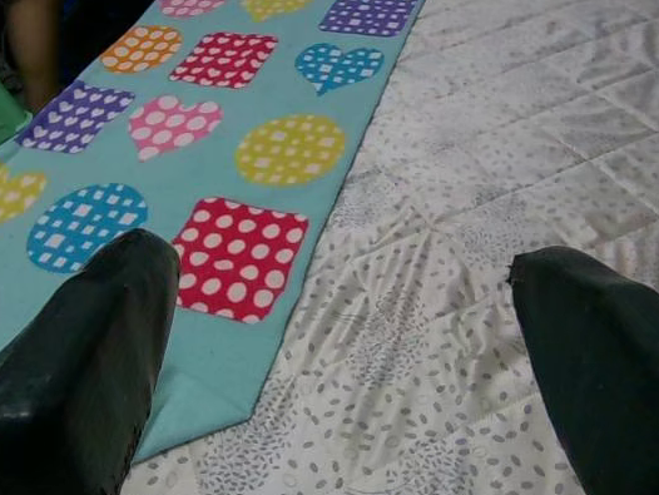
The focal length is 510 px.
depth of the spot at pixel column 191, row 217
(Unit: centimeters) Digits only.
54.8
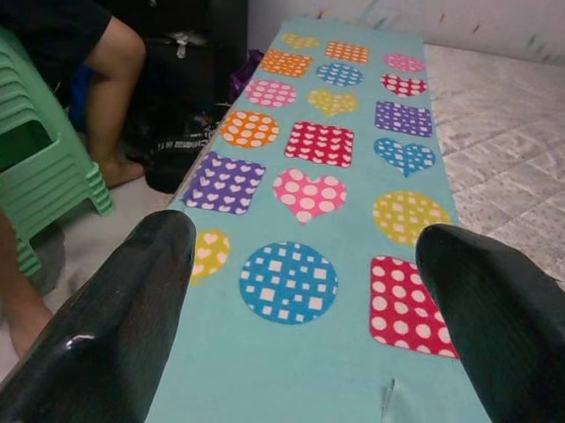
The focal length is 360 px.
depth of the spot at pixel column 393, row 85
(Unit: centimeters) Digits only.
94.5
